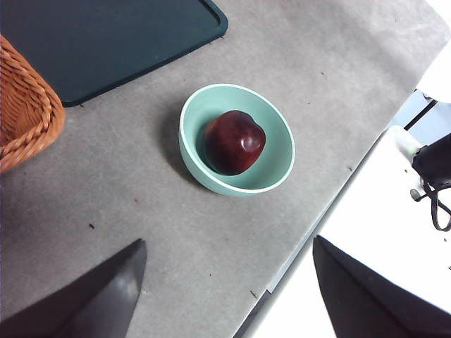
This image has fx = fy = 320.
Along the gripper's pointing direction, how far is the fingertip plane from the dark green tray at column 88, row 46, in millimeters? approx. 263 mm
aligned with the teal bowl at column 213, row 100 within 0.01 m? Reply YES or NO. NO
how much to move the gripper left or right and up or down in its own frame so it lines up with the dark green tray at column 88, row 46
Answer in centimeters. left by 15.3 cm; up by 7.4 cm
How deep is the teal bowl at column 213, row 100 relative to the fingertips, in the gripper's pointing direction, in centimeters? approx. 24.6 cm
